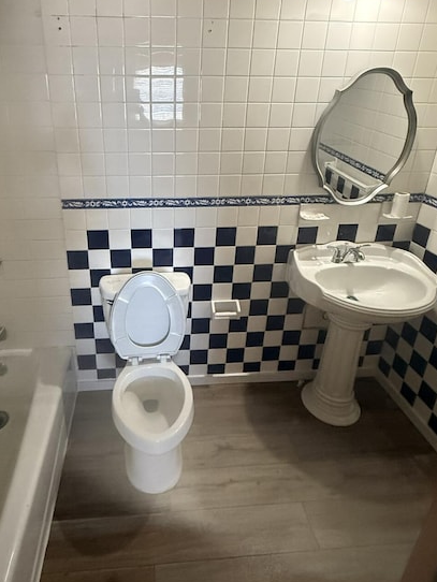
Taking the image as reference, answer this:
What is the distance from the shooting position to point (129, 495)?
1484 millimetres

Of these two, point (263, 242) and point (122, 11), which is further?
point (263, 242)

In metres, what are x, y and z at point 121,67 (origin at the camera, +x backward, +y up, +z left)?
(-1.18, 0.81, 0.35)

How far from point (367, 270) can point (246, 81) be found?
95 cm

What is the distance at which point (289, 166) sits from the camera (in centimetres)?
152

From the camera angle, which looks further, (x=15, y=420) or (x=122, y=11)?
(x=15, y=420)

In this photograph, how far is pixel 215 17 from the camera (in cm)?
118

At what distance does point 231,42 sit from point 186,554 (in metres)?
1.78

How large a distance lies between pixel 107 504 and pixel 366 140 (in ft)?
5.74

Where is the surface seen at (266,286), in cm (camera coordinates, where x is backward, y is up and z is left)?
(-175, 4, -21)

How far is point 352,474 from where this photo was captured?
1679mm

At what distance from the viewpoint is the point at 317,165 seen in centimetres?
151

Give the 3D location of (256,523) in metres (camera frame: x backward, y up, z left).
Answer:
(-1.47, -0.81, -0.11)

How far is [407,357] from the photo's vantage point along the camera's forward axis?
1907 millimetres

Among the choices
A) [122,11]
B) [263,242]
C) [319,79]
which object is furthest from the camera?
[263,242]

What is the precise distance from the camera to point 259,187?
1.53 metres

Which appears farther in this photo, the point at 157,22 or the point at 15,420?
the point at 15,420

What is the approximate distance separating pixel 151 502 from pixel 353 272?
1.23 metres

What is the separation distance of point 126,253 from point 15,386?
803 mm

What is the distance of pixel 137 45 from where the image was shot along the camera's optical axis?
1.16 meters

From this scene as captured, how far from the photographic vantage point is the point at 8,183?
4.26 ft

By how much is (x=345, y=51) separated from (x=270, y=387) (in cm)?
155

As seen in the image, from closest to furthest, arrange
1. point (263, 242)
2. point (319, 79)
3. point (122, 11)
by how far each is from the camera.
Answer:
point (122, 11)
point (319, 79)
point (263, 242)
